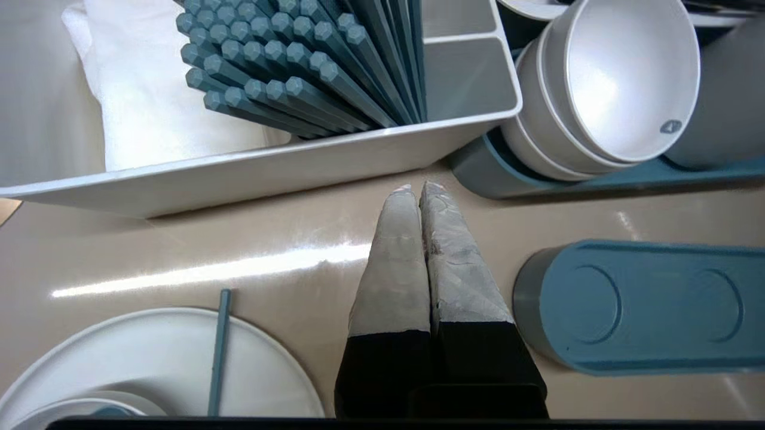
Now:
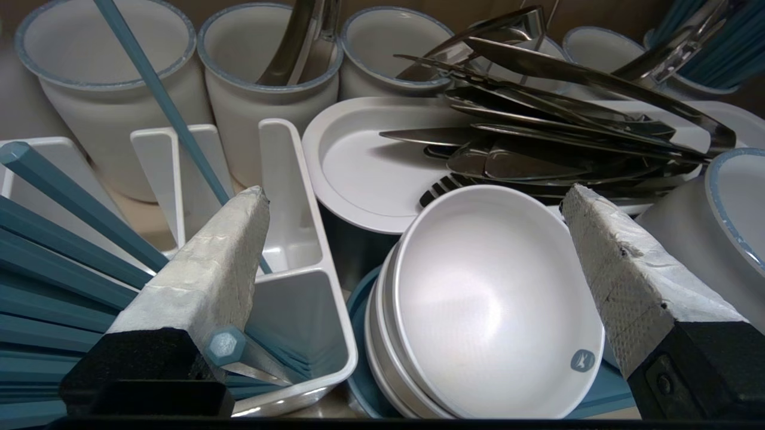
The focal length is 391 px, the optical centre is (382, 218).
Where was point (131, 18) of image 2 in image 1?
out of view
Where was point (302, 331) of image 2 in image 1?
[446, 99]
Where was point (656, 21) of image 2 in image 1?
out of view
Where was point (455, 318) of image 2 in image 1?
[576, 93]
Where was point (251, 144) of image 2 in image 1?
out of view
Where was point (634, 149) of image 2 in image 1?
out of view
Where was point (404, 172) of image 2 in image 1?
out of view
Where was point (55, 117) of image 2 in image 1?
out of view
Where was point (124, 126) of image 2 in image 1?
out of view
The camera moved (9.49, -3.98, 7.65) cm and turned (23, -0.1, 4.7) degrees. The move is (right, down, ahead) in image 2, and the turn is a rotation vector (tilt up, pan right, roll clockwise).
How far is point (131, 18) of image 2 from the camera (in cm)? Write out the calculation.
In image 1: out of view, so can't triangulate
Depth by eye ≈ 28.7 cm
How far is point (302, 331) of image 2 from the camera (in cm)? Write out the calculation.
In image 1: (446, 99)
Lens distortion: small
Corrected for the turn = (446, 99) rotated by (-23, 0.1, -4.7) degrees = (441, 255)
Shift in x = 441 - 302 = 139 px
Pixels from centre = 441 - 382 = 59 px
Depth = (focal length * move right - pixels from centre * move ahead) / shift = (391 * 9.49 - 59 * 7.65) / 139 = (3710.59 - 451.35) / 139 = 3259.24 / 139 = 23.4 cm
